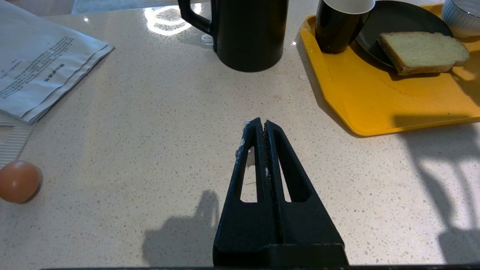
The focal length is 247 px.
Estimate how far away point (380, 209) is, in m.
0.338
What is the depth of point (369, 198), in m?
0.345
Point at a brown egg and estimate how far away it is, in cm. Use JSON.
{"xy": [18, 181], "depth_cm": 32.4}
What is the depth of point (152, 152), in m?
0.378
